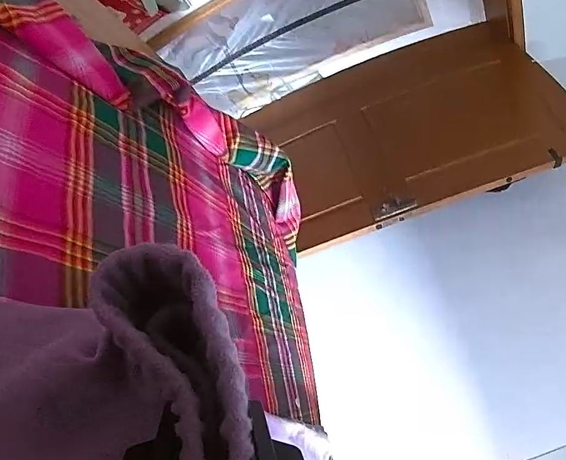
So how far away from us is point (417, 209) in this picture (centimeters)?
141.0 cm

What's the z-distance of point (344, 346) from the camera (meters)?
1.612 m

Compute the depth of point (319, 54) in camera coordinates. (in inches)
77.3 in

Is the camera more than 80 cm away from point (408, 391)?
yes

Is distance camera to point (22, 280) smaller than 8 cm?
no

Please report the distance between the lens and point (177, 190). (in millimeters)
418 mm

